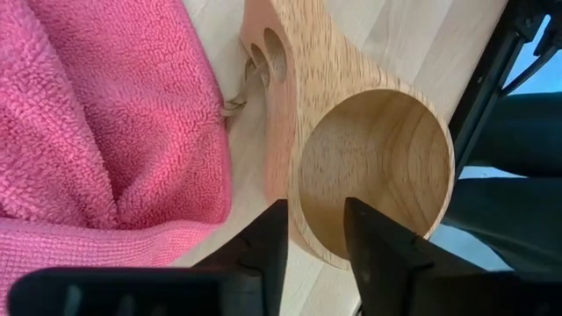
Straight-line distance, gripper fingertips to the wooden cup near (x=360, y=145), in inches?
2.5
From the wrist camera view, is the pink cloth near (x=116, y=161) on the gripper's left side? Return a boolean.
true
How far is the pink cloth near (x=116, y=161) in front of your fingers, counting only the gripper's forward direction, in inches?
1.0
